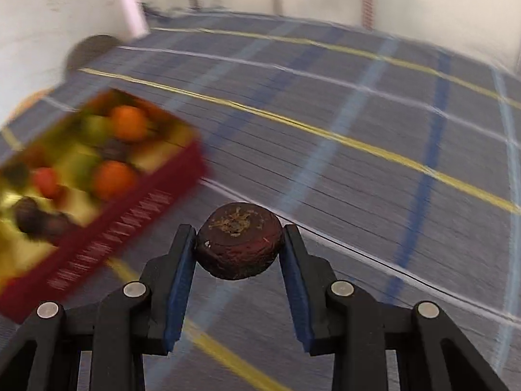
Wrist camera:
> Listing the dark wrinkled fruit at (29, 218) and the dark brown fruit at (240, 240) by position from left to right, someone accidentally reversed the order. Which ended up first, the dark brown fruit at (240, 240) or the dark wrinkled fruit at (29, 218)?
A) the dark wrinkled fruit
B) the dark brown fruit
B
> Suppose a radar at the camera lens pinged once. Would the echo off the dark brown fruit at (240, 240) arrive after the echo off the dark wrinkled fruit at (29, 218)?
A) yes
B) no
B
> Suppose the dark brown fruit at (240, 240) got nudged directly away from the dark wrinkled fruit at (29, 218). Would it move to the right or left in the image?
A) right
B) left
A
> To make 'the dark brown fruit at (240, 240) is ___ the camera than the dark wrinkled fruit at (29, 218)' false, which would you put in the blank, closer to or farther from?
A) closer to
B) farther from
B
